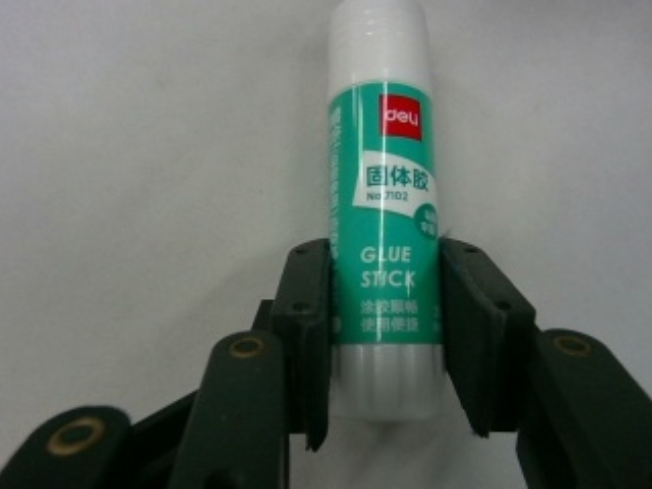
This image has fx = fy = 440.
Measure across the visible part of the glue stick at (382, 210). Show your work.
Real size ≈ 2.0 cm
Edge pixels: (330, 211), (434, 210)
Size in pixels = √((434 − 330)² + (211 − 210)²) = 104 px
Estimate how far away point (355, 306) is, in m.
0.078
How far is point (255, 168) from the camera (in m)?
0.121
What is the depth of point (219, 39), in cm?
13.1
